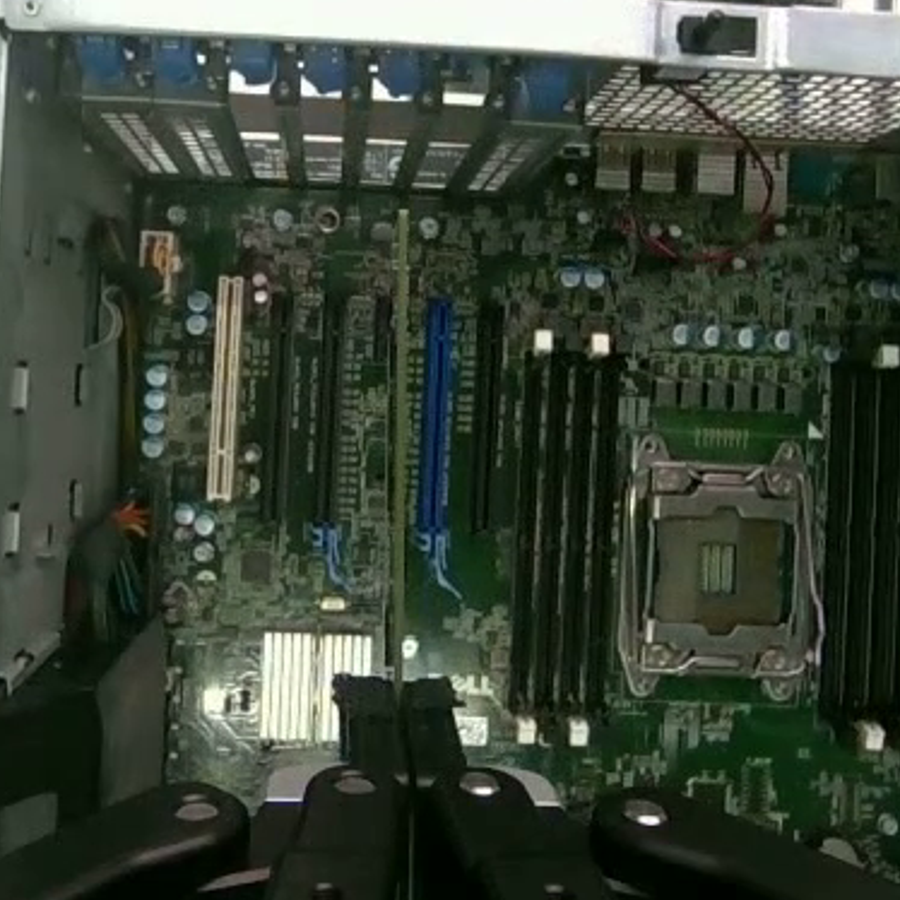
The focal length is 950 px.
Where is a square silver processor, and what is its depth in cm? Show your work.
Location: (718, 573)
Edges: (719, 674), (723, 464)
Size in the image = √((723 - 719)² + (674 - 464)²) = 210 px
Actual size ≈ 8.2 cm
Distance from the camera = focal length · actual size / size in the image = 950 · 8.2 / 210 = 37.1 cm
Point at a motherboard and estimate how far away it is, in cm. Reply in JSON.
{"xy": [557, 451], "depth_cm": 37.3}
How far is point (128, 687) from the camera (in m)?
0.292
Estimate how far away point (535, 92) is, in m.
0.264
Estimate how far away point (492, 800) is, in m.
0.104
